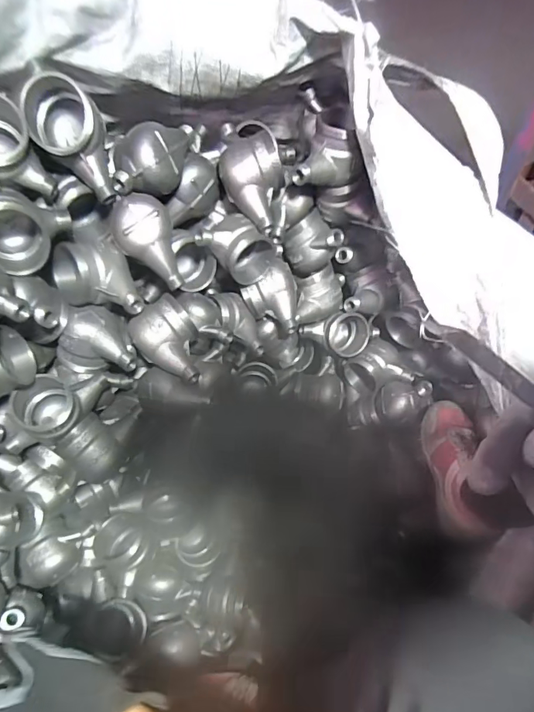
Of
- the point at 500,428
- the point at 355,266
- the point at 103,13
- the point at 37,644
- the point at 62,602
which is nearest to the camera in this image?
the point at 500,428

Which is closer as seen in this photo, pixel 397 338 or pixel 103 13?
pixel 103 13

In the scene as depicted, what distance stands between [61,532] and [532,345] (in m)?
0.795

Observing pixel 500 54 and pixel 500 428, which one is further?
pixel 500 54

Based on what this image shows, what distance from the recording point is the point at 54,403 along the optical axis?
60.5 cm

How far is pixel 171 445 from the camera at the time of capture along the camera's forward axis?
70.9 cm

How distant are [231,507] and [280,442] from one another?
0.149 meters

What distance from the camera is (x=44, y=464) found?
0.598m

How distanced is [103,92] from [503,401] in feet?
2.307

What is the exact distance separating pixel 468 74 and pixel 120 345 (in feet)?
2.398

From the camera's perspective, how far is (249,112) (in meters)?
0.807

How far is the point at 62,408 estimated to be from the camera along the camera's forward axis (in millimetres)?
614

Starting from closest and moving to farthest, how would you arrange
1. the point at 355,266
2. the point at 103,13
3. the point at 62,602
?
the point at 62,602 → the point at 103,13 → the point at 355,266

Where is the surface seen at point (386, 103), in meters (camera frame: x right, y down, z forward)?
(0.136, -0.280, 0.597)

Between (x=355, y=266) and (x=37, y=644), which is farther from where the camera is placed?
(x=355, y=266)

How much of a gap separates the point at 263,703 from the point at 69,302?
57.7 cm

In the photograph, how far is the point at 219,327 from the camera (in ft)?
2.316

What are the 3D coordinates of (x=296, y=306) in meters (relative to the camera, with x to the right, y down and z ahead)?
(0.048, -0.071, 0.771)

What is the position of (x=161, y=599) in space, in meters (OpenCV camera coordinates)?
(-0.161, 0.376, 0.598)

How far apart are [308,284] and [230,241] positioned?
0.168 metres

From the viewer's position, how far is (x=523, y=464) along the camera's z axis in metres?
0.241

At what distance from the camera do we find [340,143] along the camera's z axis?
678mm

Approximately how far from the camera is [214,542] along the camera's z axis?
683 mm
